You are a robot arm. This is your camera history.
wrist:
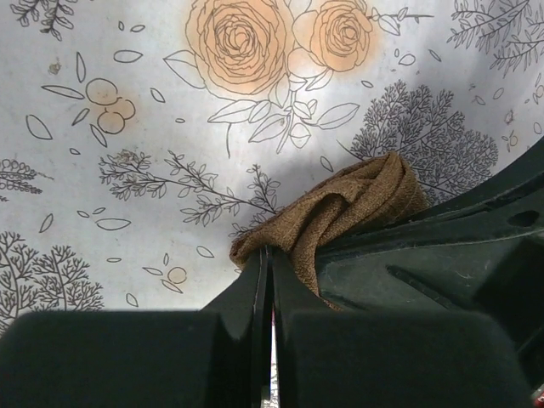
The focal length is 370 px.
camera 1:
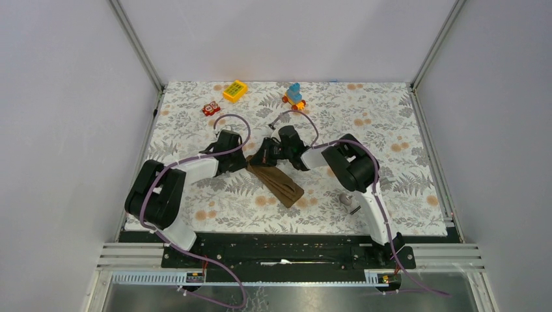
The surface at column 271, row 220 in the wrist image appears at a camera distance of 0.150 m.
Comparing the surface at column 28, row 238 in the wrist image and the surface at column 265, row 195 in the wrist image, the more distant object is the surface at column 265, row 195 in the wrist image.
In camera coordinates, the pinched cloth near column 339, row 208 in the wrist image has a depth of 0.142 m.
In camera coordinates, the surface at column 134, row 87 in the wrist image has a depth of 0.122 m.
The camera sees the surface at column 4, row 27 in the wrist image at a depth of 0.106 m.
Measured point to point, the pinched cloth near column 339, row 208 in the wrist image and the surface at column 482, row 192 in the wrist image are 0.054 m apart.
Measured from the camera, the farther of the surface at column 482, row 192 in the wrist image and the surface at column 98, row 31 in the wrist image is the surface at column 482, row 192 in the wrist image.
